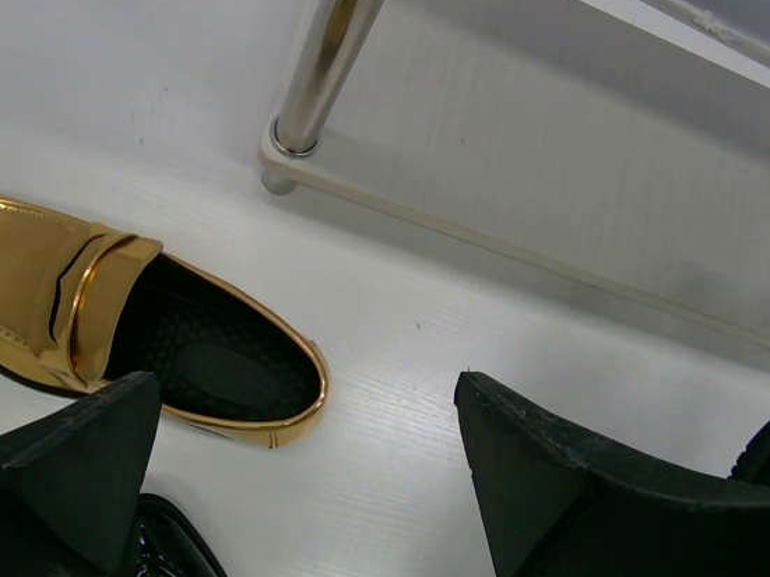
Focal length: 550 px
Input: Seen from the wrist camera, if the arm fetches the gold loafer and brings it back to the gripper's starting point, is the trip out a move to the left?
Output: yes
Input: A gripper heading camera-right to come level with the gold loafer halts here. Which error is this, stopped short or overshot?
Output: overshot
